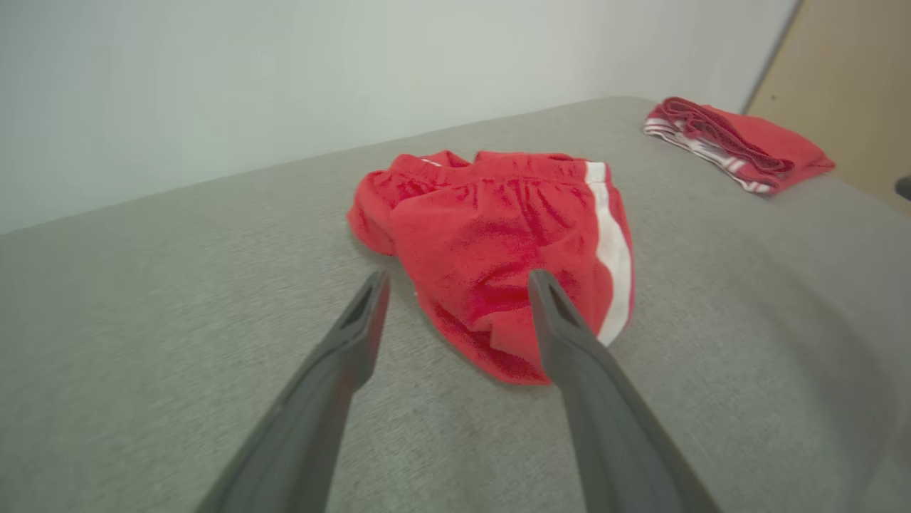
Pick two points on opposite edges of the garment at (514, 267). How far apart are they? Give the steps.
True span ≈ 13.8 cm
Edge pixels: (403, 266), (632, 269)
Span in pixels = √((632 - 403)² + (269 - 266)²) = 229 px
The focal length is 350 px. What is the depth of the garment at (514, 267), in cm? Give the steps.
Distance = focal length × true span / span in pixels = 350 × 13.8 / 229 = 21.1 cm
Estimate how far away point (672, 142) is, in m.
0.42
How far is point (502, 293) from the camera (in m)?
0.19
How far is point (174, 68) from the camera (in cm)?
39.7
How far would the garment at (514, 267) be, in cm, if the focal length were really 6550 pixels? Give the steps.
Distance = focal length × true span / span in pixels = 6550 × 13.8 / 229 = 394.7 cm
